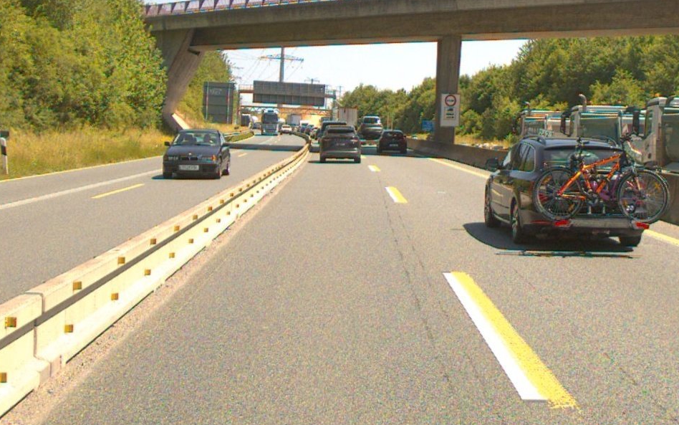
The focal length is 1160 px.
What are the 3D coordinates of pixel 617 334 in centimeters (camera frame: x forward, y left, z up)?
(898, -215, -90)

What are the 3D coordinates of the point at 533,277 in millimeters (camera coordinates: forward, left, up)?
(12158, -2049, -646)

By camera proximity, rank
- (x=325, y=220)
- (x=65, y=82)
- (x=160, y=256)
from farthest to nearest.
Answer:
(x=65, y=82) > (x=325, y=220) > (x=160, y=256)

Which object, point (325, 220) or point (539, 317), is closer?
point (539, 317)

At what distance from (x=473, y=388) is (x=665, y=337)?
2334 millimetres

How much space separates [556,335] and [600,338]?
0.33 metres

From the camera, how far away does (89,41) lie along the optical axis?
55.4 meters

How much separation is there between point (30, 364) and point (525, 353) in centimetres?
333

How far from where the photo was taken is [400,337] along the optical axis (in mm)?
8595

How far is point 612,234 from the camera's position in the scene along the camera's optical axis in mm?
13869

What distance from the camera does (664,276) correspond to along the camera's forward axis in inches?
481

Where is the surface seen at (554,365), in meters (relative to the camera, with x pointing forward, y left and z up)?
(7.56, -1.40, -0.95)

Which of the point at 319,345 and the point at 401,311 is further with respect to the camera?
the point at 401,311

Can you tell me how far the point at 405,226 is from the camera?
18.4 meters

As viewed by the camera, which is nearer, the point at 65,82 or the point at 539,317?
the point at 539,317

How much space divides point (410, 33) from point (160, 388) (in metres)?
70.3

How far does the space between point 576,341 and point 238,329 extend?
99.6 inches

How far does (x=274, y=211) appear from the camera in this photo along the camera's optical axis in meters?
21.0

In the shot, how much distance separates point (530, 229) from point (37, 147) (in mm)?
28415

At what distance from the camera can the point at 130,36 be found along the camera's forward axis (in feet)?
262

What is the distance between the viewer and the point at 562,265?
13320mm

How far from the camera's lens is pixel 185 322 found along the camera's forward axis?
921 centimetres

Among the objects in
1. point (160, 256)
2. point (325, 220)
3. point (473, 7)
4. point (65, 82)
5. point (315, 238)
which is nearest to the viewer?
point (160, 256)
